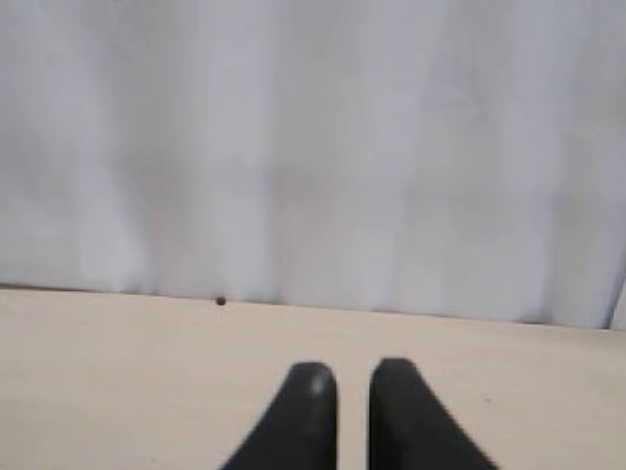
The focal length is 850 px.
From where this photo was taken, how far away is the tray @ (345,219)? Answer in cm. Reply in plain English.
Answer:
I don't see any tray in this image.
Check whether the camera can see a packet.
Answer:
No.
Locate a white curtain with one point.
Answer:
(295,73)
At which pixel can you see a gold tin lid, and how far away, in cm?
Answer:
This image doesn't seem to have a gold tin lid in it.
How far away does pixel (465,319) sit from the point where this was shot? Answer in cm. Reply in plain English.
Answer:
The distance from the camera to pixel (465,319) comes out to 75.4 centimeters.
